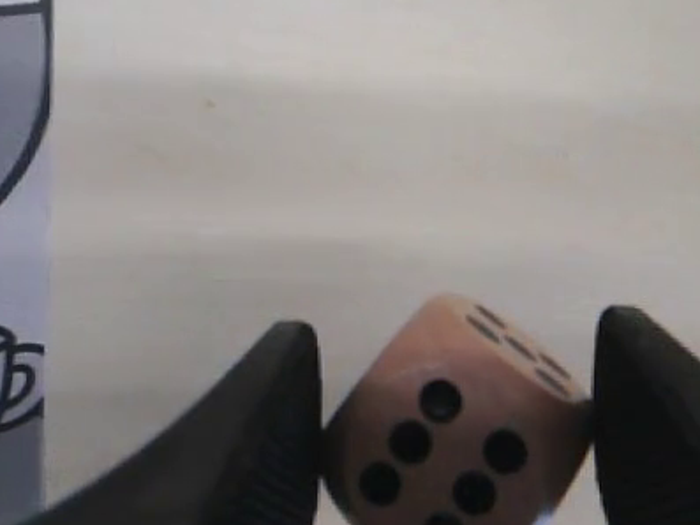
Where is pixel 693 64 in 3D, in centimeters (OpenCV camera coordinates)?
(8.7, -5.0, 21.1)

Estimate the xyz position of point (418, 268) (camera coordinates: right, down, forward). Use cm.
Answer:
(1.7, 0.2, 21.1)

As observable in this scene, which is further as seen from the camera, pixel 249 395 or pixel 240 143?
pixel 240 143

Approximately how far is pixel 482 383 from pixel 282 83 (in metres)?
0.117

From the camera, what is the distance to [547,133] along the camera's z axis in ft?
0.685

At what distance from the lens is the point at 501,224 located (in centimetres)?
21.2

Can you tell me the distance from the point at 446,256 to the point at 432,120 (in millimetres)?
33

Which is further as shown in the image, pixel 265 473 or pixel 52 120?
pixel 52 120

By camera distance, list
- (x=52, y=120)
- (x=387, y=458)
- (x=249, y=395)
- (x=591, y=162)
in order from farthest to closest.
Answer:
(x=591, y=162), (x=52, y=120), (x=249, y=395), (x=387, y=458)

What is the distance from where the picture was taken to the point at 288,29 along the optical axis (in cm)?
19.4

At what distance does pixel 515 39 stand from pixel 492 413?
13.4cm

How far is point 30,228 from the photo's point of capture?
195 mm

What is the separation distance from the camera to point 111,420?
0.207 metres

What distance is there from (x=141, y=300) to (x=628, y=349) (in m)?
0.123

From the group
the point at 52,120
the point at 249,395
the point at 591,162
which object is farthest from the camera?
the point at 591,162

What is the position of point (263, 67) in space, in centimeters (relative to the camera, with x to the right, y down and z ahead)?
(-2.0, -4.4, 19.5)

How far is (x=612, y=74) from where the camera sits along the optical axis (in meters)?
0.208

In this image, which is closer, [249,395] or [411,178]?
[249,395]

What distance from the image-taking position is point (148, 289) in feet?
0.663

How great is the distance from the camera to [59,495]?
20.9 centimetres

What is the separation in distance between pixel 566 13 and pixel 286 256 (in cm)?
8.9

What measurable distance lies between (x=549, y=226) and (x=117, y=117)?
0.105m

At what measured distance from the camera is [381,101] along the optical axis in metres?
0.201
